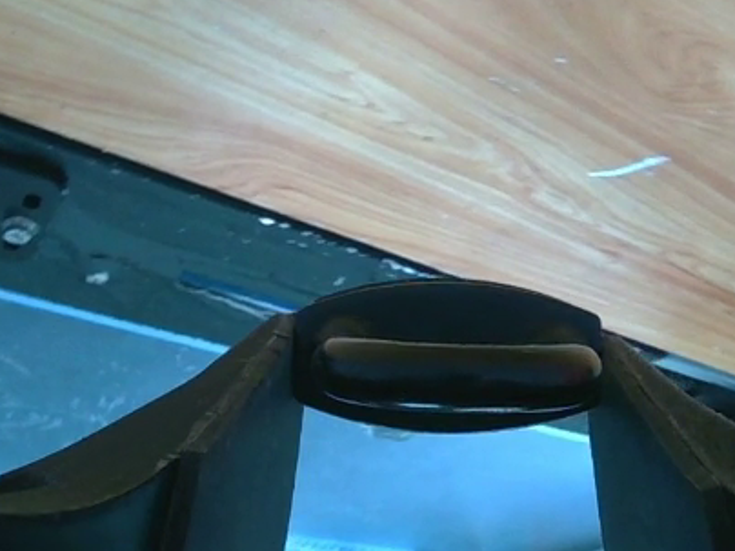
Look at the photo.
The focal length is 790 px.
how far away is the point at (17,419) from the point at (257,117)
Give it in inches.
Close to 13.6 inches.

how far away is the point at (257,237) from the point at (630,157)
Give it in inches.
Close to 6.9 inches.

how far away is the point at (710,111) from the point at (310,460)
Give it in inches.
Close to 16.9 inches.

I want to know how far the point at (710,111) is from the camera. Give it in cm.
About 30.3 centimetres.

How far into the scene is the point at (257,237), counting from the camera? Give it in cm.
Roughly 37.9 centimetres.

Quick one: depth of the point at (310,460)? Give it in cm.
The point at (310,460) sits about 63.0 centimetres away.

